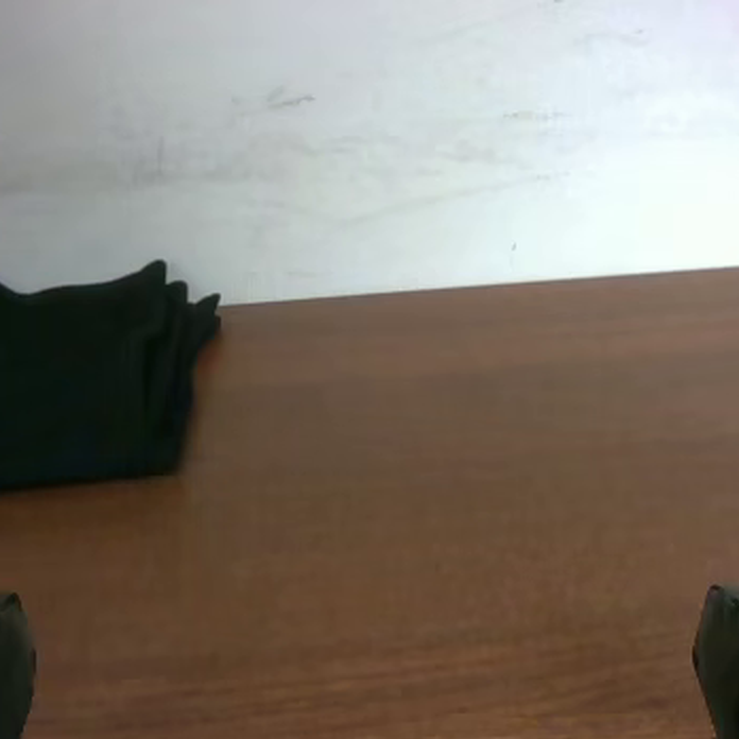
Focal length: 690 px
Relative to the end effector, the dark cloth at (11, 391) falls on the left.
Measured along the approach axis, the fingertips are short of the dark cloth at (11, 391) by 34.9 cm.
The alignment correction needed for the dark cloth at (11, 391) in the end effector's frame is 24.6 cm left and 14.0 cm down.
